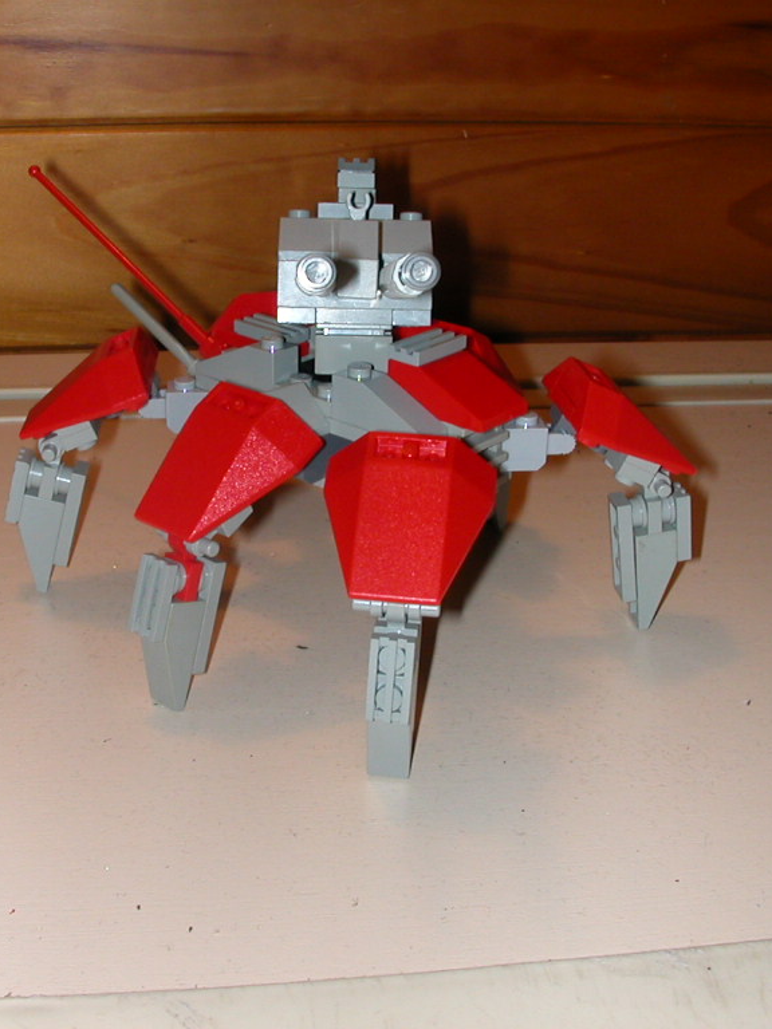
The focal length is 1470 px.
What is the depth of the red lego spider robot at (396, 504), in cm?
31.2
